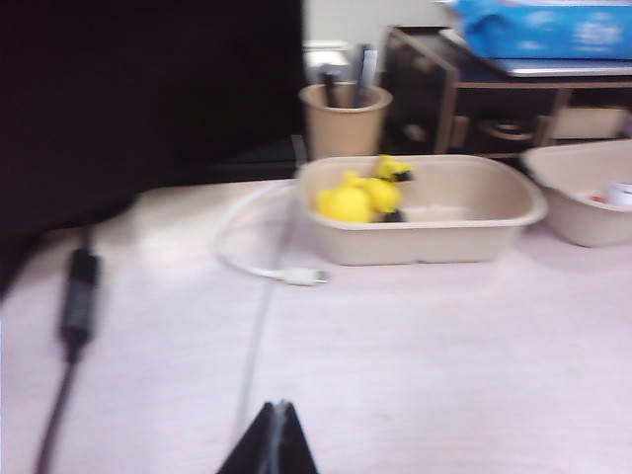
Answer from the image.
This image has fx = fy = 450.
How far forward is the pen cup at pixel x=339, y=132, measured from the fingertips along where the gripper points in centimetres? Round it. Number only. 31
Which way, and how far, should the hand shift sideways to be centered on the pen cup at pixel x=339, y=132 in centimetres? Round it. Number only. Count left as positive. -2
